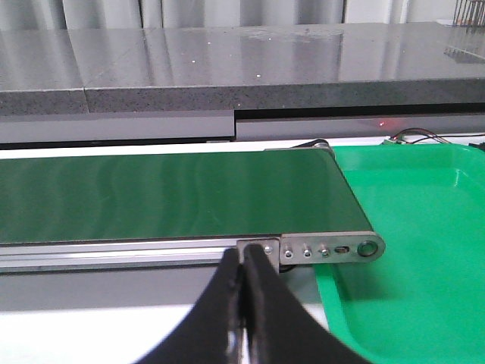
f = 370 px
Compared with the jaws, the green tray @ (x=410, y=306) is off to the right.
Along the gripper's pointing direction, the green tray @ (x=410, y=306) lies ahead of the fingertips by 153 millimeters.
